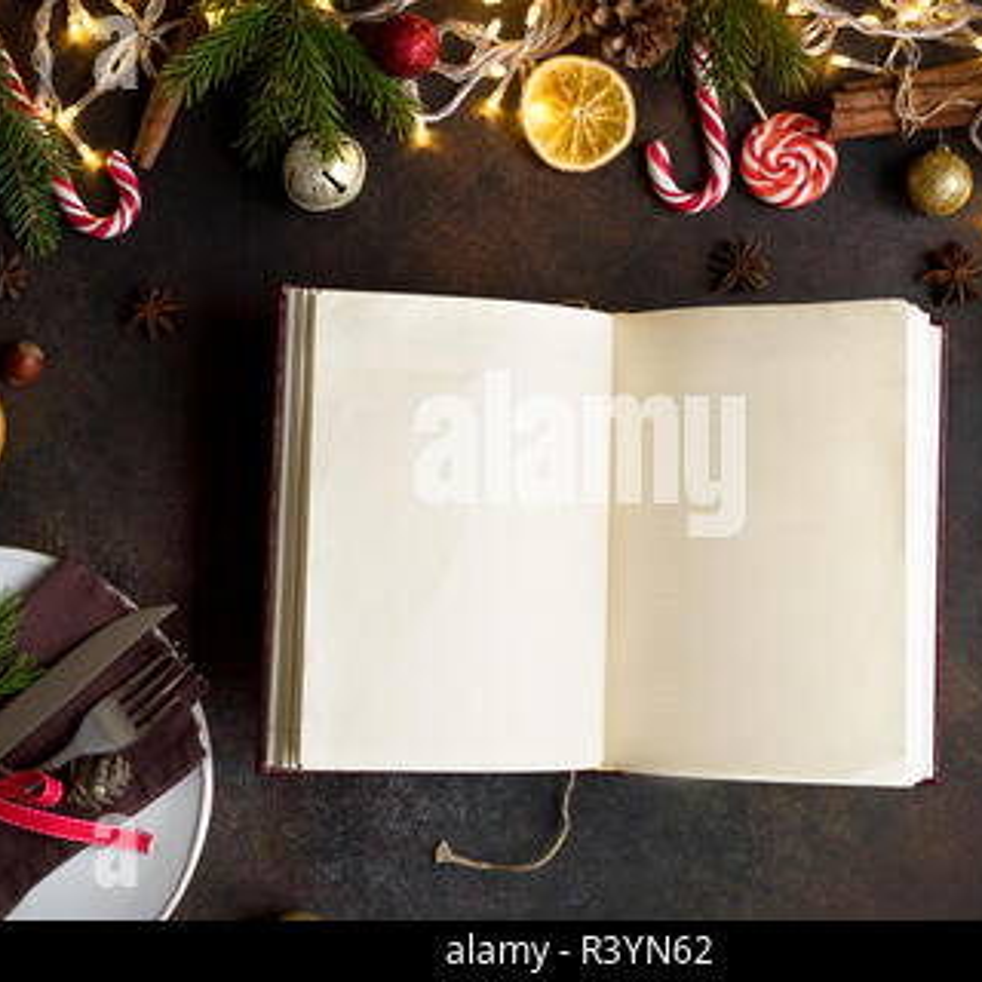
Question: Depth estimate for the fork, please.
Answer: 913mm

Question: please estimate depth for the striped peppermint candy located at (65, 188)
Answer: 932mm

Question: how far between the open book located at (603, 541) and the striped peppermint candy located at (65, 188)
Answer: 300mm

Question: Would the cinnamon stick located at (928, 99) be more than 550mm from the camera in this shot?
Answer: yes

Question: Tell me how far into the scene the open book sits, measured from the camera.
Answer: 925mm

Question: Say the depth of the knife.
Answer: 909mm

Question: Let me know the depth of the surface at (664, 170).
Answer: 960mm

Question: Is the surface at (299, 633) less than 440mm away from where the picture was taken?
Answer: no

